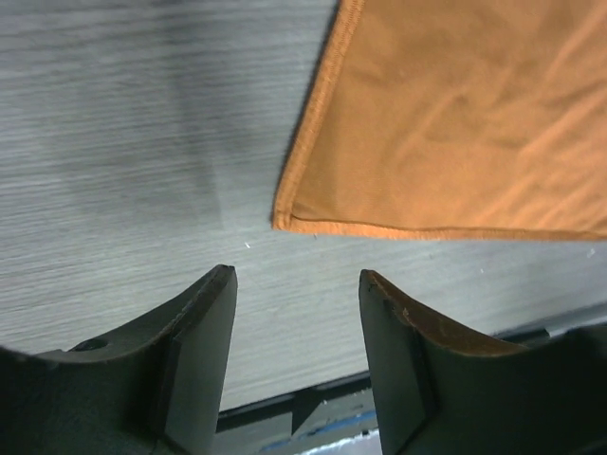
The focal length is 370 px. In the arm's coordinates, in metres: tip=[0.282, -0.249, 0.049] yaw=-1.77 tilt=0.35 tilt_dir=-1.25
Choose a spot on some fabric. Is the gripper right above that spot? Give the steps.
Fabric: at (453, 122)
Where the gripper would land: (274, 222)
Error right in the image ≈ 0.087 m
Error up in the image ≈ 0.038 m
Image right, in the arm's axes = (cos(yaw), sin(yaw)) = (cos(-1.77), sin(-1.77)) = (-0.198, -0.980)
Image up, in the arm's axes = (-sin(yaw), cos(yaw)) = (0.980, -0.198)
Move = error right × image right + error up × image up = 0.087 × (-0.198, -0.980) + 0.038 × (0.980, -0.198) = (0.020, -0.093) m
Goal = tip + move = (0.282, -0.249) + (0.020, -0.093) = (0.302, -0.342) m
Distance to move = √(0.020² + (-0.093)²) = 0.095 m
Lined up (within 0.02 m)? 0.095 ≥ 0.02, so no
